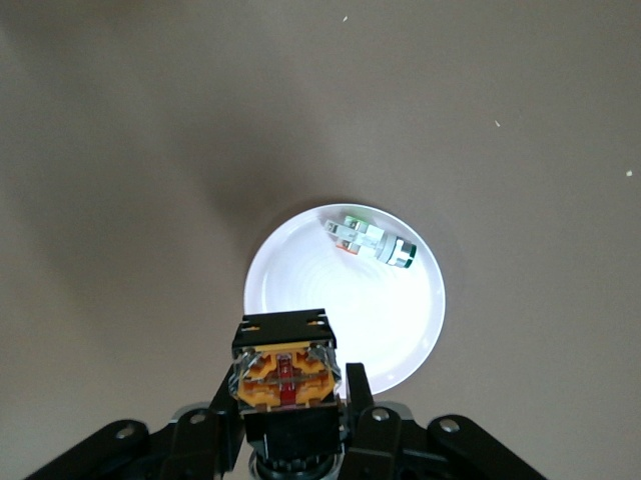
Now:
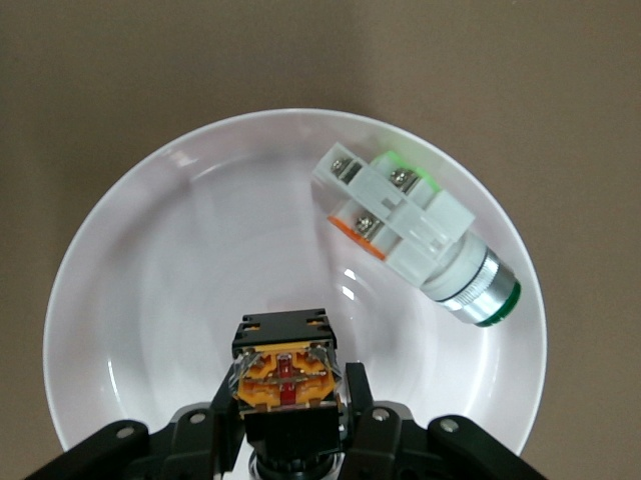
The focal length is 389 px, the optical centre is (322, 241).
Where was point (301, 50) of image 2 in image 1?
[305, 181]
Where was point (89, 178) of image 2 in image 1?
[241, 256]
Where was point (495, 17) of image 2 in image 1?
[378, 141]
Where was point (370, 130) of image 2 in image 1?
[340, 207]
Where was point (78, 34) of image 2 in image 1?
[222, 204]
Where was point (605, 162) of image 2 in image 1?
[448, 182]
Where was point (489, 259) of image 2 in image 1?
[398, 242]
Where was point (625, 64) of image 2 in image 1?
[441, 140]
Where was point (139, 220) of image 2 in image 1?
[265, 267]
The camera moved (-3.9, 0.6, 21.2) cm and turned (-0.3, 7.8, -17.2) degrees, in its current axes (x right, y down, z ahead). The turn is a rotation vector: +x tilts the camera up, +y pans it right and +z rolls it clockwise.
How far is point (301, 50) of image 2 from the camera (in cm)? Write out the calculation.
In image 1: (305, 181)
Lens distortion: small
Corrected for the turn = (305, 181) rotated by (0.3, -7.8, 17.2) degrees = (271, 168)
Disparity in y = 168 - 50 = 118 px
Pixels from centre = 168 - 241 = -73 px
Depth = (focal length * move down - pixels from centre * move ahead) / disparity = (389 * 0.6 - (-73) * 21.2) / 118 = (233.4 - (-1547.6)) / 118 = 1781 / 118 = 15.1 cm
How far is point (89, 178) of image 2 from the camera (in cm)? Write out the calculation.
In image 1: (241, 256)
Lens distortion: small
Corrected for the turn = (241, 256) rotated by (0.3, -7.8, 17.2) degrees = (184, 221)
Disparity in x = 184 - 89 = 95 px
Pixels from centre = 184 - 322 = -138 px
Depth = (focal length * move right - pixels from centre * move ahead) / disparity = (389 * (-3.9) - (-138) * 21.2) / 95 = (-1517.1 - (-2925.6)) / 95 = 1408.5 / 95 = 14.8 cm
